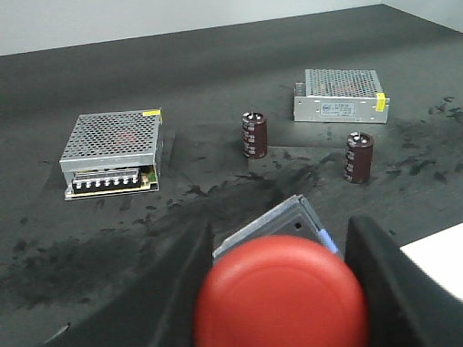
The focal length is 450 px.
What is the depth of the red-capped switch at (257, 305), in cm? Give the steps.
Physical span ≈ 3.4 cm
Edges: (196, 305), (365, 305)
Span in the image = 365 − 196 = 169 px
Depth = focal length × physical span / span in the image = 450 × 3.4 / 169 = 9.1 cm
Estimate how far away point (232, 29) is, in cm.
99.2
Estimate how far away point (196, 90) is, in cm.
72.4
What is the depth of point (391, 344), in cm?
8.0
